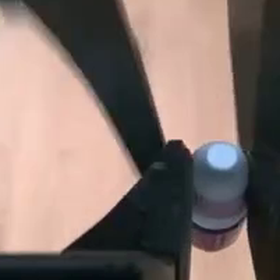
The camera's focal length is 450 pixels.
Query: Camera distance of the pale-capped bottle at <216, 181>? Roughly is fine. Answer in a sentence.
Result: I'd estimate 10 centimetres.
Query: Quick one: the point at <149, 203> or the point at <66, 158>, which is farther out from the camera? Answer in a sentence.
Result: It's the point at <66, 158>.
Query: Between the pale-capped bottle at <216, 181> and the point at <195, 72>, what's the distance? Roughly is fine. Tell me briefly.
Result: Just about 37 centimetres.
